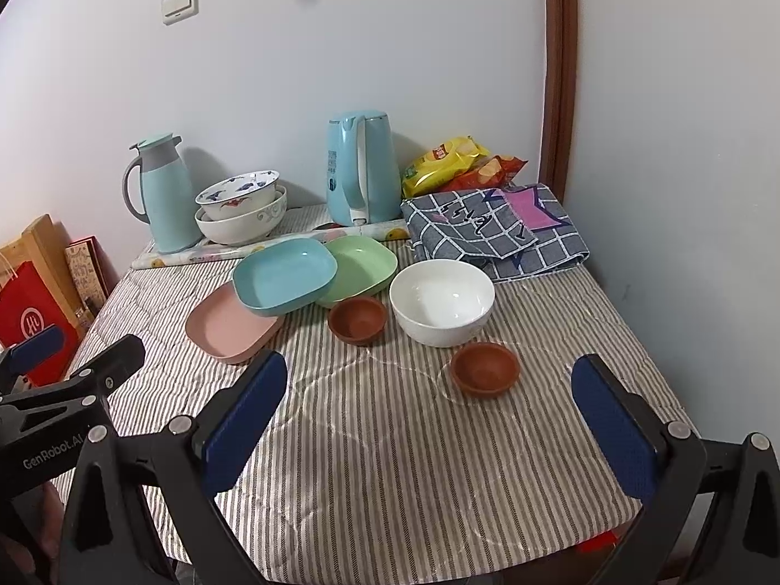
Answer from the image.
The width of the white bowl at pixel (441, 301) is 4.7 inches.
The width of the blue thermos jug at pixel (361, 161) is 5.0 inches.
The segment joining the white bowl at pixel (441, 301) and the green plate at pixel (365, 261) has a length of 6.5 inches.
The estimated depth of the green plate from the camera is 21.2 inches.
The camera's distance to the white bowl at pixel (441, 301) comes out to 17.1 inches.
